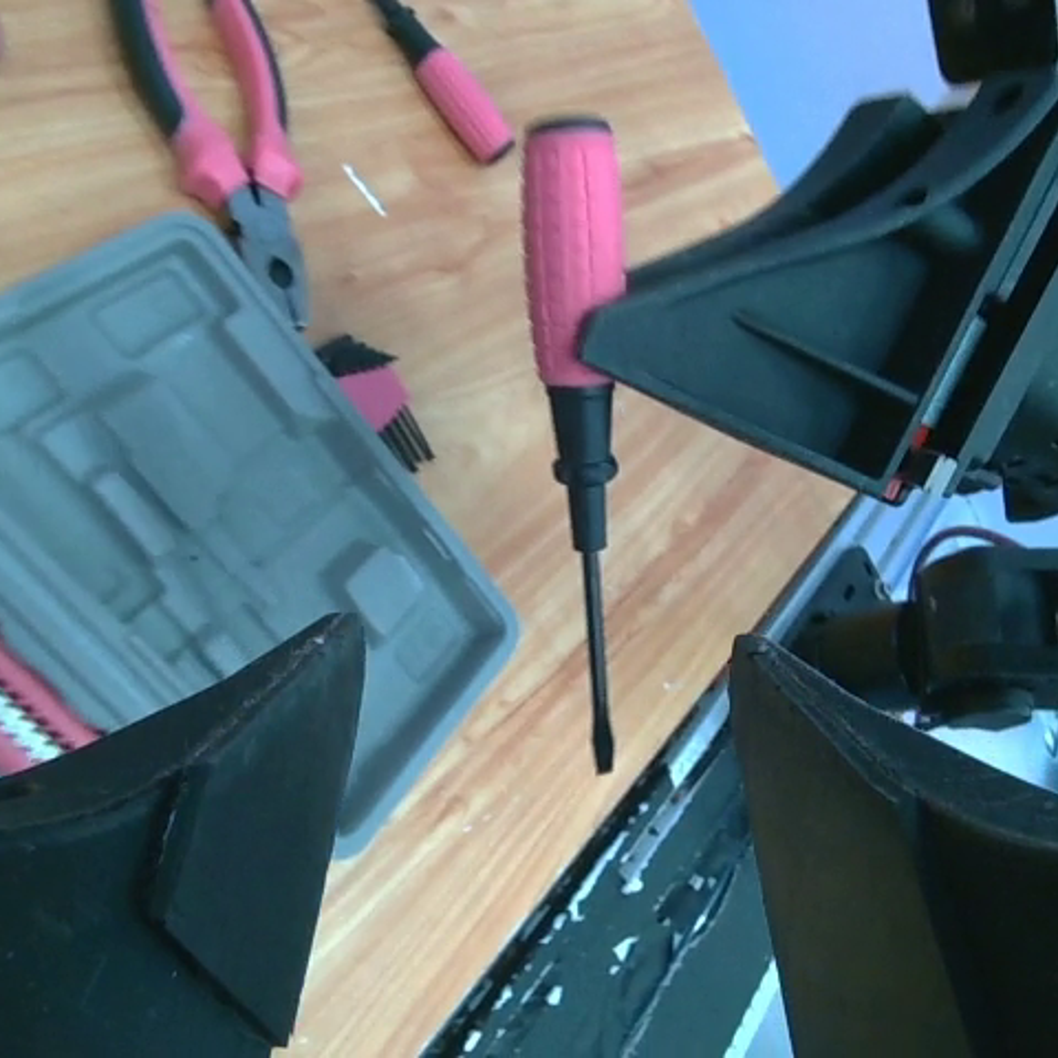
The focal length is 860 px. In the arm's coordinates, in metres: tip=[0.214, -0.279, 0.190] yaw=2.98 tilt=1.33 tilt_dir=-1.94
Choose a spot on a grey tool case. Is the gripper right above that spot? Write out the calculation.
Grey tool case: at (128, 463)
Spot straight below the gripper: (190, 743)
Offset right in the image ≈ -0.041 m
Offset up in the image ≈ 0.079 m
Image right, in the arm's axes = (cos(yaw), sin(yaw)) = (cos(2.98), sin(2.98)) = (-0.987, 0.161)
Image up, in the arm's axes = (-sin(yaw), cos(yaw)) = (-0.161, -0.987)
Move = offset right · image right + offset up · image up = -0.041 · (-0.987, 0.161) + 0.079 · (-0.161, -0.987) = (0.028, -0.085) m
Goal = tip + move = (0.214, -0.279) + (0.028, -0.085) = (0.242, -0.364) m
Length of the move = √(0.028² + (-0.085)²) = 0.089 m
Lined up (within 0.02 m)? 0.089 ≥ 0.02, so no
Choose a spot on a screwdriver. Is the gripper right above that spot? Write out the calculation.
Screwdriver: at (574, 258)
Spot straight below the gripper: (190, 743)
Offset right in the image ≈ 0.004 m
Offset up in the image ≈ 0.084 m
Image right, in the arm's axes = (cos(yaw), sin(yaw)) = (cos(2.98), sin(2.98)) = (-0.987, 0.161)
Image up, in the arm's axes = (-sin(yaw), cos(yaw)) = (-0.161, -0.987)
Move = offset right · image right + offset up · image up = 0.004 · (-0.987, 0.161) + 0.084 · (-0.161, -0.987) = (-0.017, -0.082) m
Goal = tip + move = (0.214, -0.279) + (-0.017, -0.082) = (0.197, -0.361) m
Length of the move = √((-0.017)² + (-0.082)²) = 0.084 m
Lined up (within 0.02 m)? 0.084 ≥ 0.02, so no
